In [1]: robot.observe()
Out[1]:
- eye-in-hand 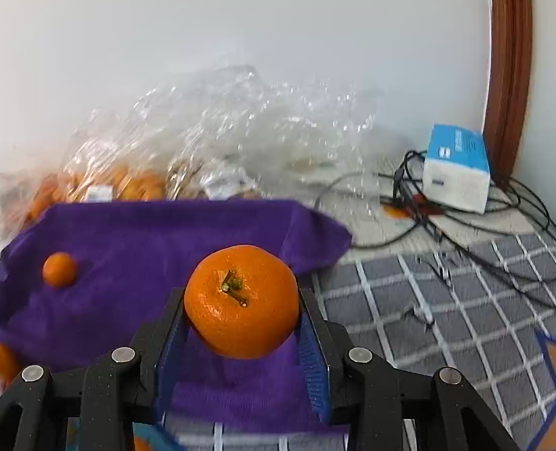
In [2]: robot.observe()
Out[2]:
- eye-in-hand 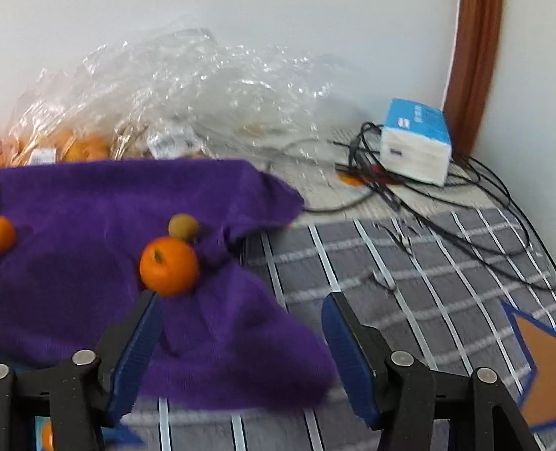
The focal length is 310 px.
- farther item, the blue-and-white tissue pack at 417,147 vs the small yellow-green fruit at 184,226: the blue-and-white tissue pack
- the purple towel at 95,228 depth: 10 inches
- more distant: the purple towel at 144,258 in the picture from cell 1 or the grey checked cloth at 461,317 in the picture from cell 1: the purple towel
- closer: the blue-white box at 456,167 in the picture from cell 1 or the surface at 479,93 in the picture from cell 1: the blue-white box at 456,167 in the picture from cell 1
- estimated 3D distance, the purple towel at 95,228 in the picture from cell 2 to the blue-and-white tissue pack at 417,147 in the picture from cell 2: 14 inches
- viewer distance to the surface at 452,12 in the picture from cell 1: 13 inches
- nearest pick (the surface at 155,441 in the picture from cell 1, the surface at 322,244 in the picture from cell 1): the surface at 155,441 in the picture from cell 1
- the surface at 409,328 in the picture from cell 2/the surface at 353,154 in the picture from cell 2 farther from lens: the surface at 353,154 in the picture from cell 2
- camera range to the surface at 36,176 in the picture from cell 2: 11 inches
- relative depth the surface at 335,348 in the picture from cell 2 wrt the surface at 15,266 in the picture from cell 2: -4 inches
